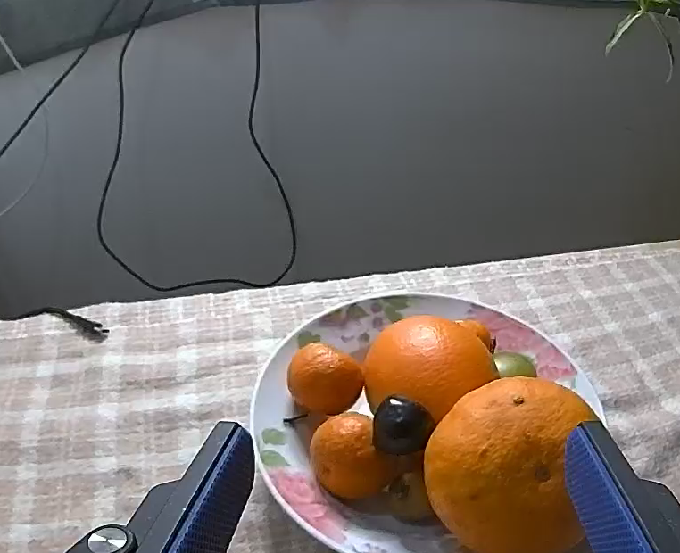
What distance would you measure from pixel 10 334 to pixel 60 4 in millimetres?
329

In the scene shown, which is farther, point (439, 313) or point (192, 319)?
point (192, 319)

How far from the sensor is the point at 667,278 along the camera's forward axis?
411 millimetres

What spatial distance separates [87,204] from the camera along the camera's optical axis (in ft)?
1.879

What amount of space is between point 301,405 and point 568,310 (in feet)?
0.706

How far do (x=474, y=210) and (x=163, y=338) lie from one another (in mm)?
495

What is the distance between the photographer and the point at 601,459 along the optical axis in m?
0.096

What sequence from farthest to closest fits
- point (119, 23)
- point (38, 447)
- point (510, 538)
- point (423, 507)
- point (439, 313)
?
point (119, 23), point (439, 313), point (38, 447), point (423, 507), point (510, 538)

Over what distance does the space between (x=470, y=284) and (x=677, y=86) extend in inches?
22.15

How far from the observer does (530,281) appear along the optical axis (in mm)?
402

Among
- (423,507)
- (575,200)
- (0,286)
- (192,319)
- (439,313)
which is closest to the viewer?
(423,507)

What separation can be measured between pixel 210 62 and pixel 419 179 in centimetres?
29.2

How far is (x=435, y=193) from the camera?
2.253 ft

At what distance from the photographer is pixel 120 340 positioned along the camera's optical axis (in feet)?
1.106

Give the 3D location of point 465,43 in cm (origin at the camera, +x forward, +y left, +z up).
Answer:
(57.2, -13.6, 26.6)

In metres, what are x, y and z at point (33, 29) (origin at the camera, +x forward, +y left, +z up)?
(0.448, 0.313, 0.242)

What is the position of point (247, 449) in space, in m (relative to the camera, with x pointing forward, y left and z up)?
(0.116, 0.021, -0.038)

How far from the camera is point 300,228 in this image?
2.198 ft

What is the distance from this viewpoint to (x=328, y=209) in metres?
0.665

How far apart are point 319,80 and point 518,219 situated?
35.3 centimetres

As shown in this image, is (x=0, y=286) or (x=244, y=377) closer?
(x=244, y=377)

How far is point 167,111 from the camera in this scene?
540mm

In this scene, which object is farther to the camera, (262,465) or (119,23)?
(119,23)
